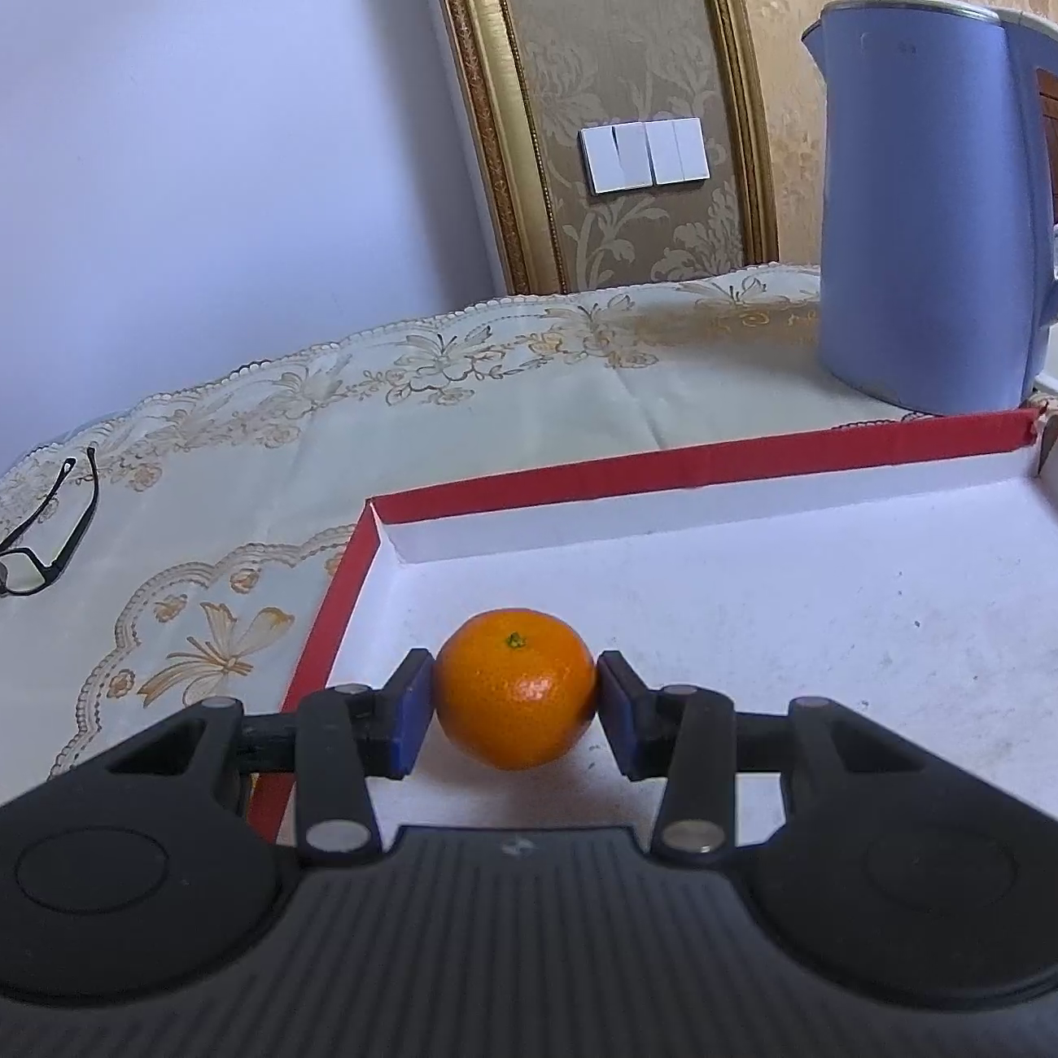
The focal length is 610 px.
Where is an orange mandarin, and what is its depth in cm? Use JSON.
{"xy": [516, 699], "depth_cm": 12.6}
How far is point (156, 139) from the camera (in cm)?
59.6
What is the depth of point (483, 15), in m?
0.528
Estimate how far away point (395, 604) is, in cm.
23.8
